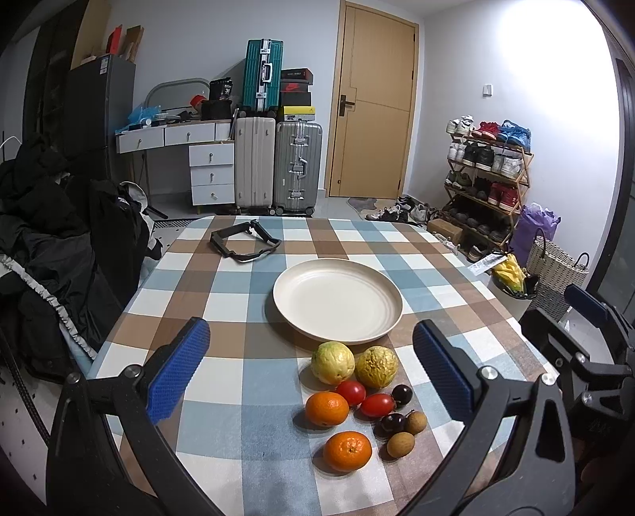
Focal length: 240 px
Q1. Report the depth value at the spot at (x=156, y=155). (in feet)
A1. 5.9

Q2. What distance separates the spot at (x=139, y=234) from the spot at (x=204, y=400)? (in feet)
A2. 2.3

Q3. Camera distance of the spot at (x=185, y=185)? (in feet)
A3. 6.6

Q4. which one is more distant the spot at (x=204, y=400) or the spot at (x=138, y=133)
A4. spot at (x=138, y=133)

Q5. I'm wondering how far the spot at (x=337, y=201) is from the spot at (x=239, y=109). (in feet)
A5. 4.1

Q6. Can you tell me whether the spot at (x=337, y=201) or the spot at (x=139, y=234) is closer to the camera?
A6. spot at (x=139, y=234)

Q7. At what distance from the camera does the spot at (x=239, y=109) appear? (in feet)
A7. 5.0

